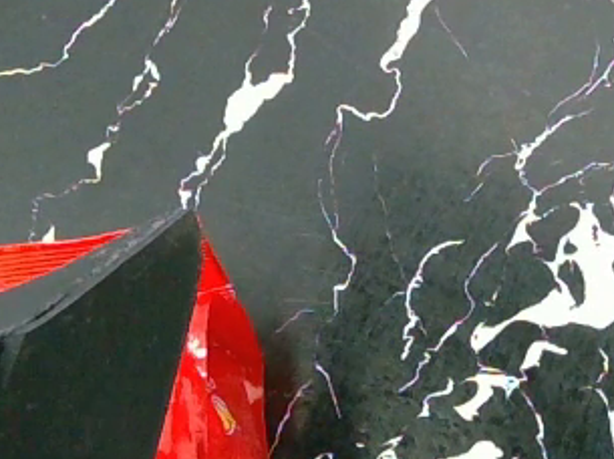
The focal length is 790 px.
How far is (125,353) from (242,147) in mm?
151

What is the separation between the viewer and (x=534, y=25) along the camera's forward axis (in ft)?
0.87

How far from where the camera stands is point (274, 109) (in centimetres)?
26.8

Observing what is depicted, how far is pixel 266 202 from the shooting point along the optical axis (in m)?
0.26

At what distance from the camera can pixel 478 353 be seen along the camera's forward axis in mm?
230

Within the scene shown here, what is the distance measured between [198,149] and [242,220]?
30mm

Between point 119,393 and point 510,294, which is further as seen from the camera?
point 510,294

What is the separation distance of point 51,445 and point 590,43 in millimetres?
222

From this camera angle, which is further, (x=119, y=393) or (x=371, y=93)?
(x=371, y=93)

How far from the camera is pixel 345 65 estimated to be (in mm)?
270

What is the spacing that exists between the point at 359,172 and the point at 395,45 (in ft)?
0.16

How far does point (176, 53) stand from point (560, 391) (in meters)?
0.17

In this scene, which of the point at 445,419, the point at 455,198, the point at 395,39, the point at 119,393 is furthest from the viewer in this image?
the point at 395,39

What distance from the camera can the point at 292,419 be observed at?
0.23 m

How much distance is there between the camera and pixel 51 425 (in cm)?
10.0

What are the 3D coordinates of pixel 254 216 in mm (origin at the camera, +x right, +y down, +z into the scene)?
(-16, -5, 256)

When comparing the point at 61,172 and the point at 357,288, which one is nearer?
the point at 357,288

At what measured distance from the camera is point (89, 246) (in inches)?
8.07

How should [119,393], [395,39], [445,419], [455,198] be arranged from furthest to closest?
1. [395,39]
2. [455,198]
3. [445,419]
4. [119,393]

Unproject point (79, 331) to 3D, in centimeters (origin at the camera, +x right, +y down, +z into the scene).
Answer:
(-2.7, 1.2, 10.5)

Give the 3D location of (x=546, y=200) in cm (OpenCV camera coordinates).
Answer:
(7.6, -0.9, 24.2)

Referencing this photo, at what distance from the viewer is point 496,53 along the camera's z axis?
0.862 feet

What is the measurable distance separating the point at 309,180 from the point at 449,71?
61 millimetres
